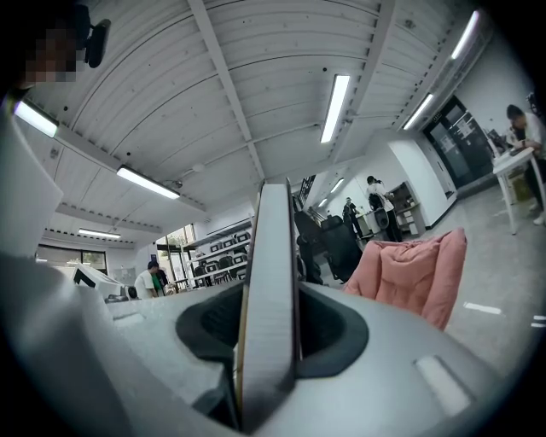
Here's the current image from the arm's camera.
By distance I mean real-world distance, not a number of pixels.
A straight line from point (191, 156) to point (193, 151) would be 0.12m long.
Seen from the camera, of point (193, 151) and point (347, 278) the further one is point (193, 151).
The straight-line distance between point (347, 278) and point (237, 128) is 2.56m.
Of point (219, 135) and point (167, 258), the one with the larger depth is point (167, 258).
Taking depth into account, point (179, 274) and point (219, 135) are 6.52m apart.
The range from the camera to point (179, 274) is 5.25m.
